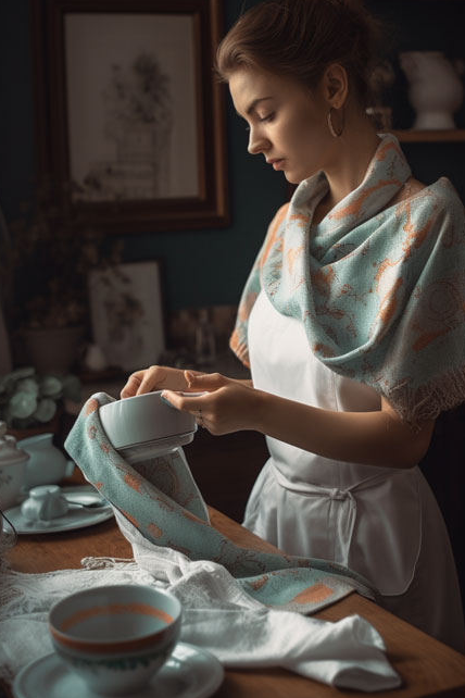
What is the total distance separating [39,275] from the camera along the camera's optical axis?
2859mm

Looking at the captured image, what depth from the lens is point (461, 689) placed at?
897 mm

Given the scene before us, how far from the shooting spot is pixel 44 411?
2.35 metres

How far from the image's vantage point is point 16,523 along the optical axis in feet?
4.78

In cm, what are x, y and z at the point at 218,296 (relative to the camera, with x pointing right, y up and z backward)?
(-5, 19, -323)

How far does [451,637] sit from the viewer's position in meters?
1.57

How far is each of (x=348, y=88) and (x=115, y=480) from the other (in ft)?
2.67

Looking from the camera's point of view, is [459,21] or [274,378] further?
[459,21]

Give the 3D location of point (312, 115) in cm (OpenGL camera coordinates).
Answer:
(14, 40, -155)

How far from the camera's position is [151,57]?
300cm

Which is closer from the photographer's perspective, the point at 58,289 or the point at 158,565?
the point at 158,565

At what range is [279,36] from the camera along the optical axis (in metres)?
1.53

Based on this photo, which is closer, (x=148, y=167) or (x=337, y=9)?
(x=337, y=9)

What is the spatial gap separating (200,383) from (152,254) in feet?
5.88

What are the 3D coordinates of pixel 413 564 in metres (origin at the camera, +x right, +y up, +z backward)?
(0.31, -0.37, -1.56)

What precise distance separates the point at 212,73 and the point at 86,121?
47cm

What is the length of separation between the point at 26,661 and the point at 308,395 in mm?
801

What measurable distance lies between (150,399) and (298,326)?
0.54 metres

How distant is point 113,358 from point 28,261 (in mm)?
413

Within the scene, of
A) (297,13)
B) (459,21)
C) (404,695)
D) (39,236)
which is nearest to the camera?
(404,695)

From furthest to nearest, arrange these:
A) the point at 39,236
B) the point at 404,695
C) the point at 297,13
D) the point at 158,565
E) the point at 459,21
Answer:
the point at 459,21 > the point at 39,236 > the point at 297,13 > the point at 158,565 > the point at 404,695

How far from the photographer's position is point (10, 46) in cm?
283

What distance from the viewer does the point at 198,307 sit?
320 centimetres
